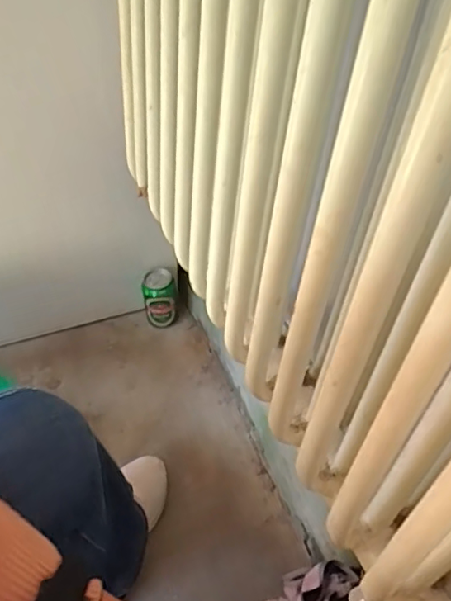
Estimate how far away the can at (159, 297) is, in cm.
108.4
